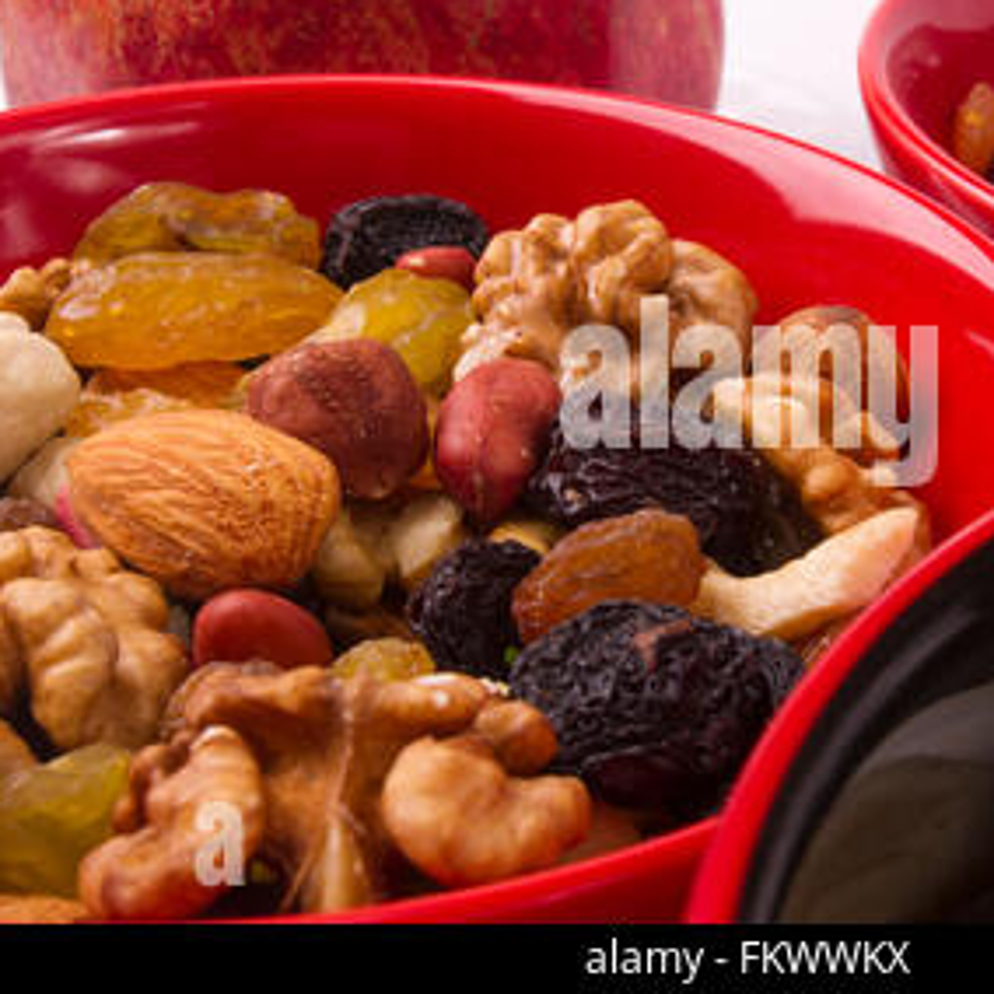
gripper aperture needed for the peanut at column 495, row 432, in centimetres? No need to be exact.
1
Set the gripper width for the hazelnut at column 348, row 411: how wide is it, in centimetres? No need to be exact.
1
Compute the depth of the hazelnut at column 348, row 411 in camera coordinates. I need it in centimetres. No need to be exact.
22
